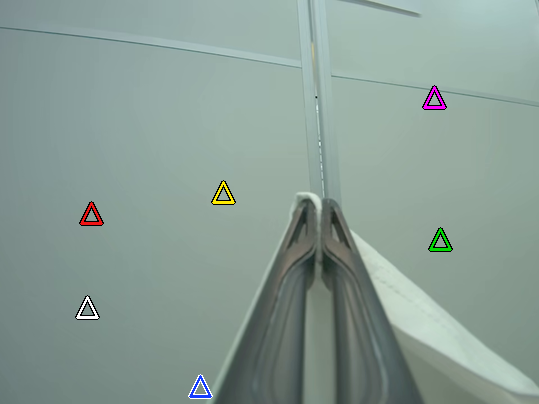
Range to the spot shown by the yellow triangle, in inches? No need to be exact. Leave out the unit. 19
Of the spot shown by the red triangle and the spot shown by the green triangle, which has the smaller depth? spot shown by the red triangle
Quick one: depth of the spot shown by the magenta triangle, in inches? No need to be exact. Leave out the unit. 22
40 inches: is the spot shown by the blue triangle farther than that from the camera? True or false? False.
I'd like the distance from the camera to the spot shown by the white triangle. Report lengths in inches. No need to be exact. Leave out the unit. 17
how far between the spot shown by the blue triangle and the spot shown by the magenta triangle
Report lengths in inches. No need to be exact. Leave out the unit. 28
